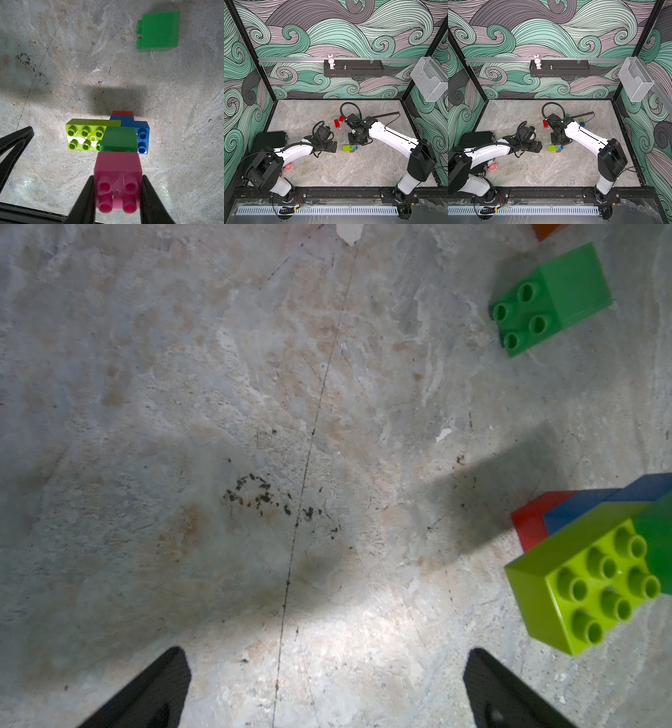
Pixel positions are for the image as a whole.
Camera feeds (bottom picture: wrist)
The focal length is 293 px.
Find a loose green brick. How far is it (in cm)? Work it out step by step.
Position in the image: (552, 299)
Endpoints: (534, 269), (565, 328)
Apparent span = √((565 − 534)² + (328 − 269)²) = 67 px
Real span ≈ 3.2 cm
Depth = focal length × real span ÷ apparent span = 293 × 3.2 ÷ 67 = 14.0 cm
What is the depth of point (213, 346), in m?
0.134
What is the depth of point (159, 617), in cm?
12.6
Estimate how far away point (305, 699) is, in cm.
14.0
